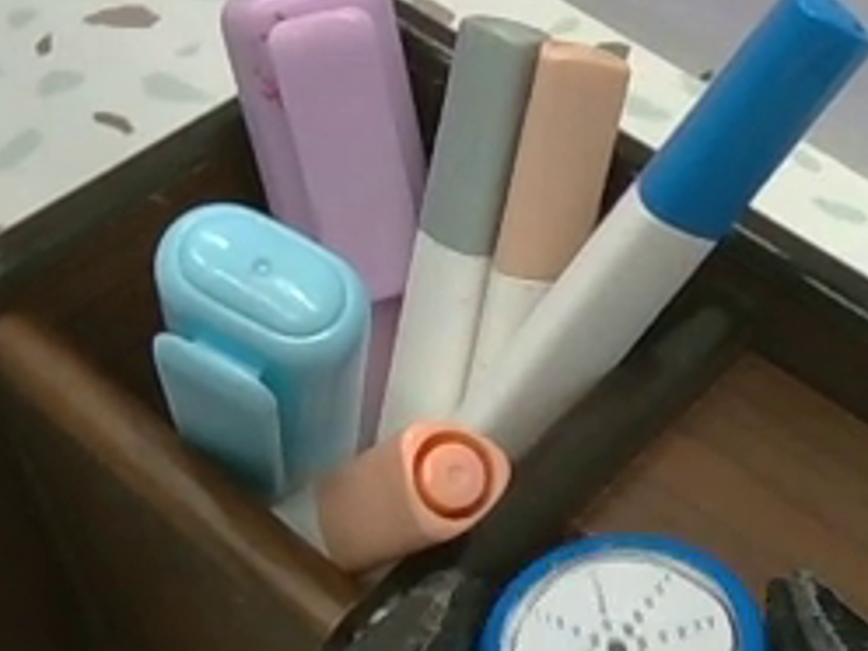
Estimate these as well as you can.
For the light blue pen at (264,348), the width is 2.3cm.
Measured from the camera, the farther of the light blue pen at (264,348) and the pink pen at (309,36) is the pink pen.
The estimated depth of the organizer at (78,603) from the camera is 22.3cm.
